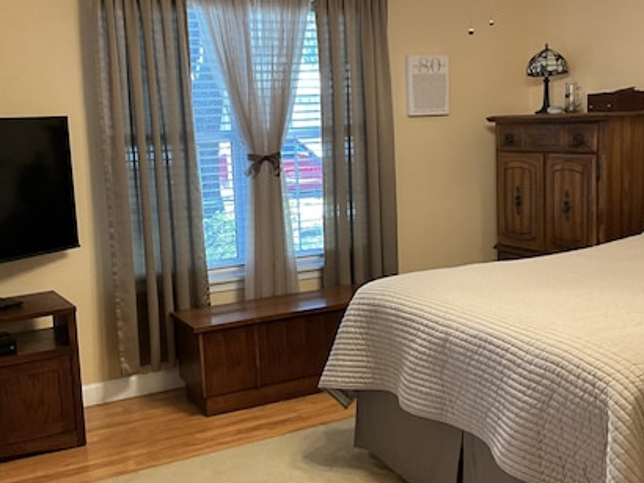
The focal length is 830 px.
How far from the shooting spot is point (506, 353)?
2478 millimetres

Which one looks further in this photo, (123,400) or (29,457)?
(123,400)

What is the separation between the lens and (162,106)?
418 cm

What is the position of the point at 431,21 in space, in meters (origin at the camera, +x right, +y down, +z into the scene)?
(0.66, -1.33, 4.95)

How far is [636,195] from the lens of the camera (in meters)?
4.42

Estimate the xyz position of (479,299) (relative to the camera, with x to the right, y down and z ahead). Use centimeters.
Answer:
(55, 20, 286)

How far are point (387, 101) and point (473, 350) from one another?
94.9 inches

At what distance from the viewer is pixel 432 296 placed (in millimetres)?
2991

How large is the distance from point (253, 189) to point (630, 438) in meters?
2.81

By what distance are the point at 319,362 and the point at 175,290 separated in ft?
2.76

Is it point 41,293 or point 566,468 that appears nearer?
point 566,468

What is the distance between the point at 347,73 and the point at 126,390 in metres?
2.10

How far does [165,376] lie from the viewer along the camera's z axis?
14.8 ft

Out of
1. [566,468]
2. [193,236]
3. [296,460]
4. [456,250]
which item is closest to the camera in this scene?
[566,468]

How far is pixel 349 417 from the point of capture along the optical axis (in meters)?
3.95

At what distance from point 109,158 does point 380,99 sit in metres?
1.56

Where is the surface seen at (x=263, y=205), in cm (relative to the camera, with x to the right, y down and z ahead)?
(-32, -20, 450)

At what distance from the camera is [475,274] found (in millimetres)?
3262

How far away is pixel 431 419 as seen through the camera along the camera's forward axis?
2.87 metres

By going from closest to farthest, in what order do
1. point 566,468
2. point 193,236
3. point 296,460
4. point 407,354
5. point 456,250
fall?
1. point 566,468
2. point 407,354
3. point 296,460
4. point 193,236
5. point 456,250

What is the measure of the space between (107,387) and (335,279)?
4.50ft

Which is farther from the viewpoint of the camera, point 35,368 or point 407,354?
point 35,368

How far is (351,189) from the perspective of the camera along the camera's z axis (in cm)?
471
